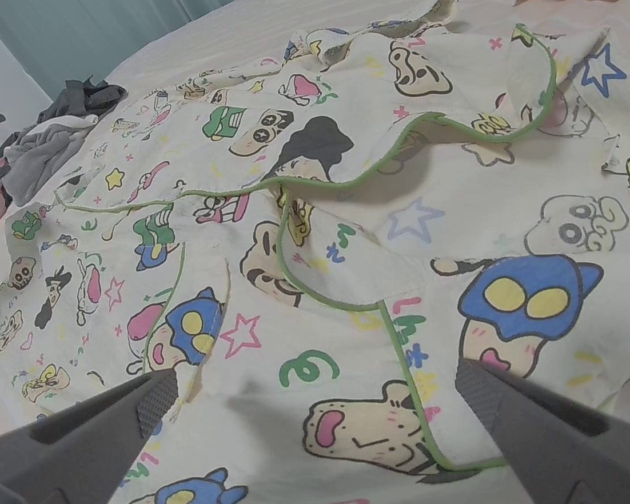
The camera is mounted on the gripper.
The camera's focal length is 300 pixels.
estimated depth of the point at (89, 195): 25 centimetres
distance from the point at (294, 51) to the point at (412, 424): 30 centimetres
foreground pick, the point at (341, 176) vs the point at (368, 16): The point at (341, 176)
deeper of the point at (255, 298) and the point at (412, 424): The point at (255, 298)
